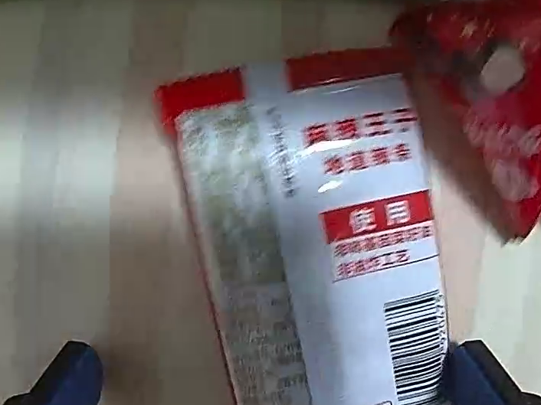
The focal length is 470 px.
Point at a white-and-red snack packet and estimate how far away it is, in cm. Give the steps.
Location: (300, 158)
Opposite edges: (217, 324), (439, 269)
Span in pixels = √((439 − 217)² + (324 − 269)²) = 229 px
Real span ≈ 5.4 cm
Distance = focal length × real span ÷ span in pixels = 470 × 5.4 ÷ 229 = 11.1 cm
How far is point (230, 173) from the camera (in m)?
0.105
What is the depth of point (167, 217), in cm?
10.5
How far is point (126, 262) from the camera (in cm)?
10.5
